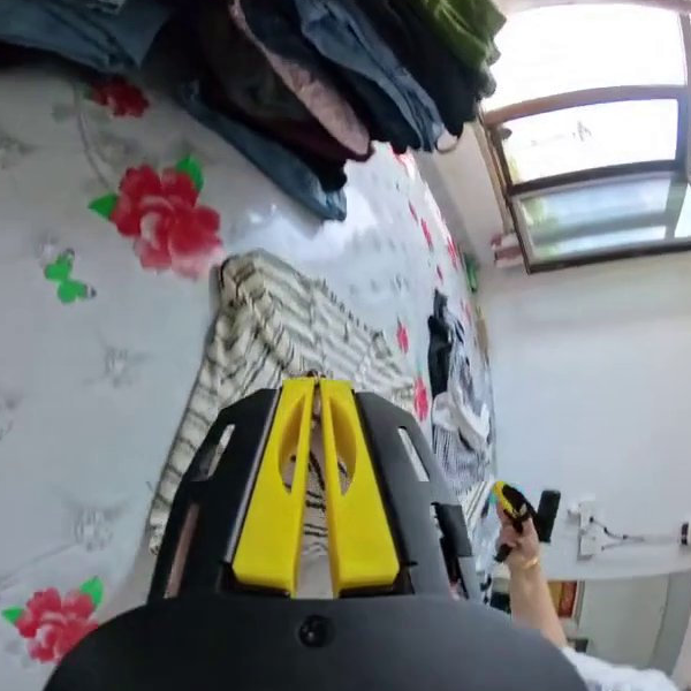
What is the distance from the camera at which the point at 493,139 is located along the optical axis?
5.190 feet

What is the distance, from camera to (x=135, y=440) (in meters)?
0.23

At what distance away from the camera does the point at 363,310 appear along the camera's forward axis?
2.076 ft

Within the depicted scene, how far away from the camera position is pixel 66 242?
0.662ft

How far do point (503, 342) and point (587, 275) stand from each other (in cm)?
68.6

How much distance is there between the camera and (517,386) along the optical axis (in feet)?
5.88

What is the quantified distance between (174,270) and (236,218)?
127 millimetres

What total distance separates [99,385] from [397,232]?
879mm

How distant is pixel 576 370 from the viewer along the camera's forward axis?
5.242 ft

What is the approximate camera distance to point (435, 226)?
1447 millimetres

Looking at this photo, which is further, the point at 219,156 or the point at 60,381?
the point at 219,156

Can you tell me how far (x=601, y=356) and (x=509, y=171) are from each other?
3.995 feet

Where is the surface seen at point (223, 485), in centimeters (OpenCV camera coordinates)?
(-3.0, 3.5, 7.2)

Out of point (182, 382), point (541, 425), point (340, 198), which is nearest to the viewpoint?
point (182, 382)

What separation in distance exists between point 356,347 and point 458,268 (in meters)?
1.44

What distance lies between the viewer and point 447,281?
4.640 feet

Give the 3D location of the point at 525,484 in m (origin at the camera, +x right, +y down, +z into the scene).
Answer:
(1.043, 0.758, 1.584)

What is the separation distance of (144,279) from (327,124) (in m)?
0.31

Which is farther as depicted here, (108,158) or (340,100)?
(340,100)

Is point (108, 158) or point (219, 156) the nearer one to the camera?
point (108, 158)

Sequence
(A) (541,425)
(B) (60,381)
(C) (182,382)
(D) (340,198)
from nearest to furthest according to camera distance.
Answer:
(B) (60,381)
(C) (182,382)
(D) (340,198)
(A) (541,425)

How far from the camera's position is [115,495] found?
20.0cm

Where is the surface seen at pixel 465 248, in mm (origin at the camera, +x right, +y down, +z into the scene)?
(779, -637, 1997)
